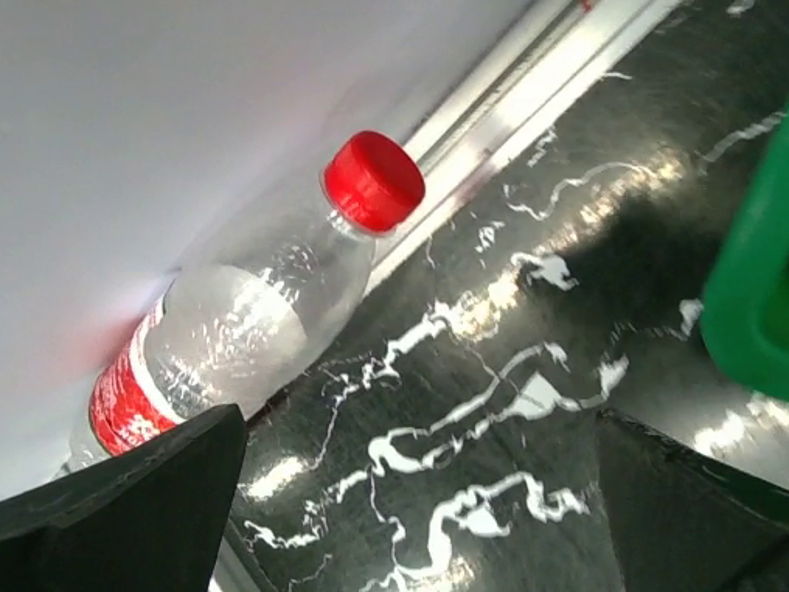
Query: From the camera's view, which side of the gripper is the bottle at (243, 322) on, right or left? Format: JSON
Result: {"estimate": "left"}
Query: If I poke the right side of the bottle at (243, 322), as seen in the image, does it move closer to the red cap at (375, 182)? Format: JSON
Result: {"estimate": "no"}
